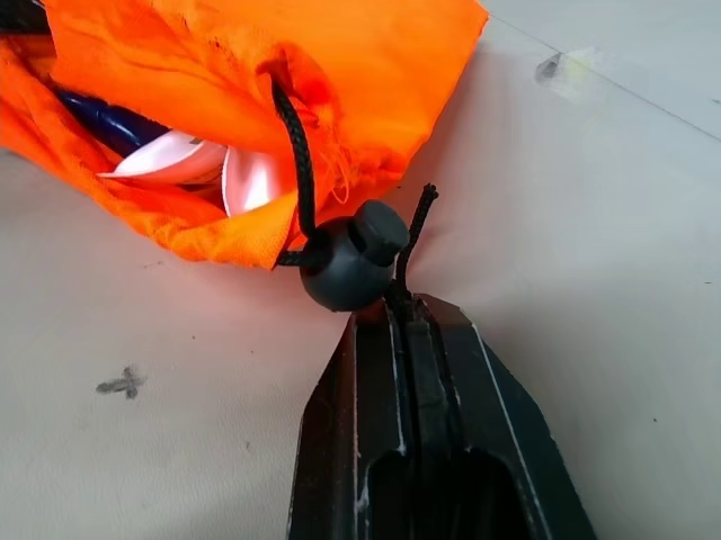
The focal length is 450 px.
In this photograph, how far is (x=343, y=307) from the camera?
0.08 m

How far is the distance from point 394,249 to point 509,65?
15.3 cm

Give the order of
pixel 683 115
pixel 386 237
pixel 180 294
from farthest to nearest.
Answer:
1. pixel 683 115
2. pixel 180 294
3. pixel 386 237

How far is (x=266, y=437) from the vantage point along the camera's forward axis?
0.278 ft

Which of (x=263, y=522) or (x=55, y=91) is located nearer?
(x=263, y=522)

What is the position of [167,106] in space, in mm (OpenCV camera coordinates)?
(-41, -36, 97)

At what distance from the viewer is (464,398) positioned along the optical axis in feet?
0.20

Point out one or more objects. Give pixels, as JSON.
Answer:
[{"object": "round black cord stopper", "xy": [350, 254]}]

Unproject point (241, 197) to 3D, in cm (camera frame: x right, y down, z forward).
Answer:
(-2.6, -1.7, 10.3)

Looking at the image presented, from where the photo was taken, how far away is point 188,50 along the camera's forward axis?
9.2 centimetres

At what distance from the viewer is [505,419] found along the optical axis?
6.1cm

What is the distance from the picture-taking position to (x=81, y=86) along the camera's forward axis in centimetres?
10.9

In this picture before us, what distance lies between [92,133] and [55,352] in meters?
0.06

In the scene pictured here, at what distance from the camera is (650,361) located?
0.10 m

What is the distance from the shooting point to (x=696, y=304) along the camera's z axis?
106 mm

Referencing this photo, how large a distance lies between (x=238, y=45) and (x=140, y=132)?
2.04 inches

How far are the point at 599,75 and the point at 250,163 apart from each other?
16.1cm
